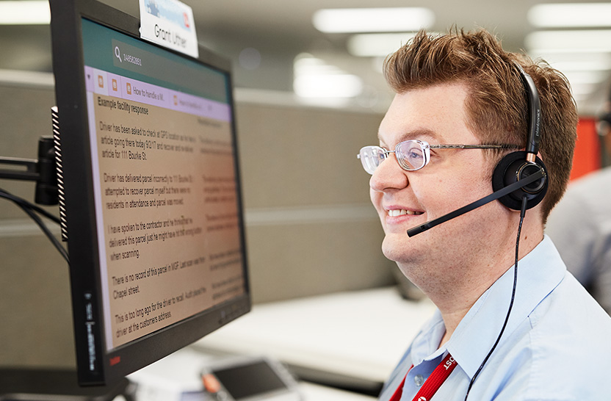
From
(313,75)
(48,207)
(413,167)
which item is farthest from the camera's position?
(313,75)

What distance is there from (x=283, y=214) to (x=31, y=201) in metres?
0.74

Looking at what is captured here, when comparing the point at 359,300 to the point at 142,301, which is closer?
the point at 142,301

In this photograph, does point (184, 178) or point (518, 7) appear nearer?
point (184, 178)

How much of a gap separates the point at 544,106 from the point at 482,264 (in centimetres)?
21

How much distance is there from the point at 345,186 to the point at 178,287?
1.15 m

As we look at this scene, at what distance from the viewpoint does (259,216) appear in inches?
63.2

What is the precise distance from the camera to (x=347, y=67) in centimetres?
793

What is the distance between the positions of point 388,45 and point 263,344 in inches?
238

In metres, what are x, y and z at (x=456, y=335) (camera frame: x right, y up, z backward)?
(0.18, -0.16, -0.63)

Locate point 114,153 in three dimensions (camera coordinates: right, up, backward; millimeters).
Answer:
(-204, 51, -570)

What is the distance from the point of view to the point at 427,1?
5559 mm

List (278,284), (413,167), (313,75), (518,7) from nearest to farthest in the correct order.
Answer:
(413,167) → (278,284) → (518,7) → (313,75)

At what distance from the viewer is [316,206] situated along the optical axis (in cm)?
172

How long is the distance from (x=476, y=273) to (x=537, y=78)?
26 cm

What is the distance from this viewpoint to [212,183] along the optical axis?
788 millimetres

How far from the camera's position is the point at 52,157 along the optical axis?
0.65m

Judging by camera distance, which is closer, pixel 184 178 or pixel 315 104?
pixel 184 178

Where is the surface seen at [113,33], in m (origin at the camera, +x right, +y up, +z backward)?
(-0.21, 0.19, -0.59)

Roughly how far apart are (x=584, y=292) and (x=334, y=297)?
3.80 ft

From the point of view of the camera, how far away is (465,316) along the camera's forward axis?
646 millimetres

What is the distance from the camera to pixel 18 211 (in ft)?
3.62

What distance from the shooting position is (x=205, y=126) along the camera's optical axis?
0.79 metres
